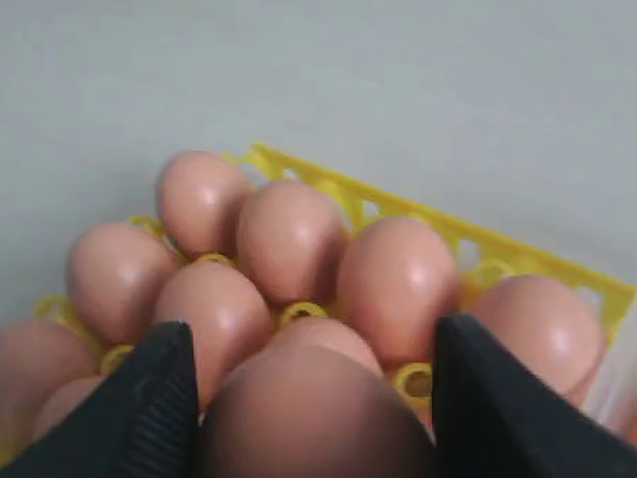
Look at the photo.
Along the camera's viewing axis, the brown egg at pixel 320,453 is 93 mm out.
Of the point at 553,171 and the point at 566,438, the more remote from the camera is the point at 553,171.
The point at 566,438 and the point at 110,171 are 365 mm apart.
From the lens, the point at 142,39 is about 495 mm away.
